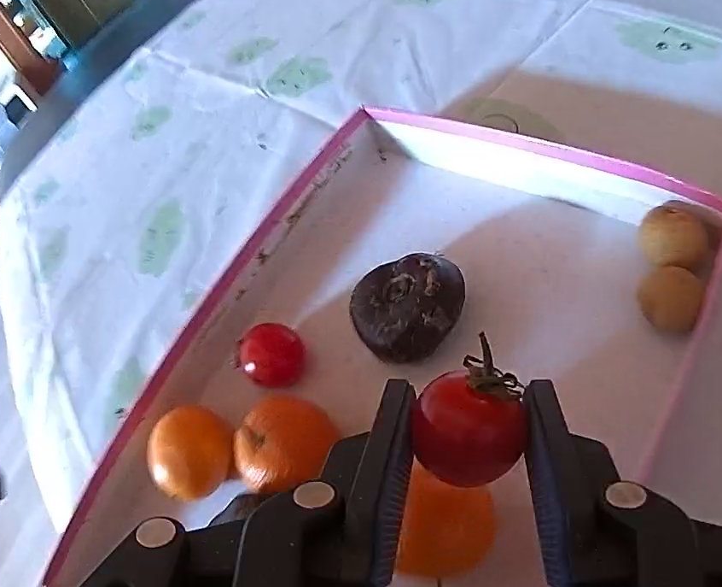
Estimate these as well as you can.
Q: Tell me the distance between the camera and point (x=617, y=114). Tell me briefly.
A: The scene depth at point (x=617, y=114) is 8.9 in.
Q: Does the photo show a pink tray? Yes or no?
A: yes
Q: Distance of the tomato @ (x=468, y=428) from the lens? Tell me briefly.
A: The tomato @ (x=468, y=428) sits 4.1 in from the camera.
Q: Which one is less deep in the scene, point (x=439, y=365) or point (x=412, y=451)? Use a full sentence.
A: When point (x=439, y=365) and point (x=412, y=451) are compared by distance to the camera, the closer is point (x=412, y=451).
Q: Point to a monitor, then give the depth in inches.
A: I don't see any monitor in this image.
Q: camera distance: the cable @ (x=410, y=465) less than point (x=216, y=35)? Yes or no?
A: I can't spot any cable.
